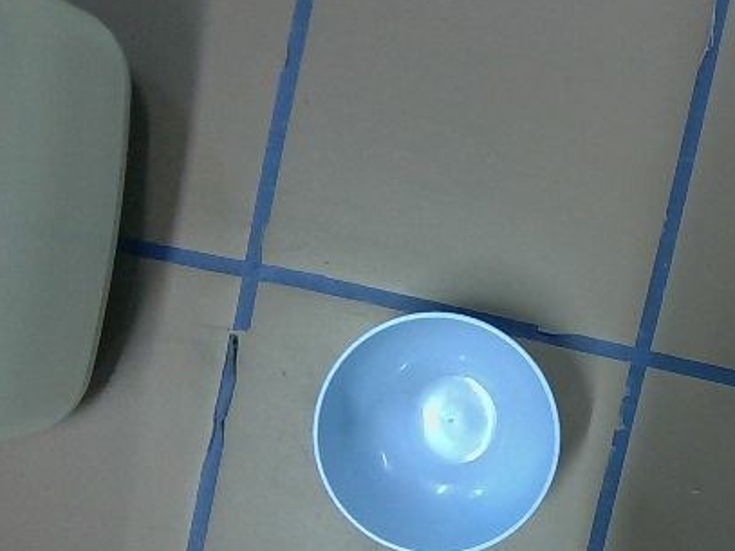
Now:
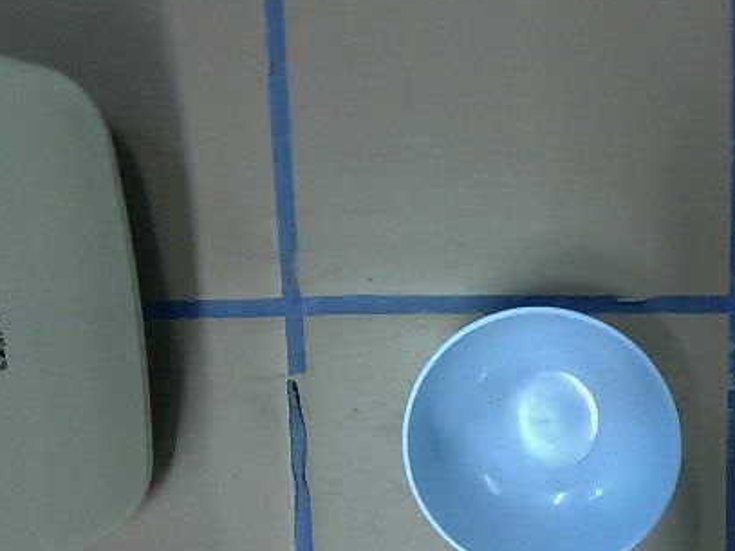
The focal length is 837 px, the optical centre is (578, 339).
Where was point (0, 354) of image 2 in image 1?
out of view
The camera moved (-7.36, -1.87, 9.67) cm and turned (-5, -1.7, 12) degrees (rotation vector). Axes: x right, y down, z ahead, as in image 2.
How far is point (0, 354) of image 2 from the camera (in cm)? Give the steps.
Same point in image 1: out of view, so can't triangulate
Depth ≈ 30.6 cm
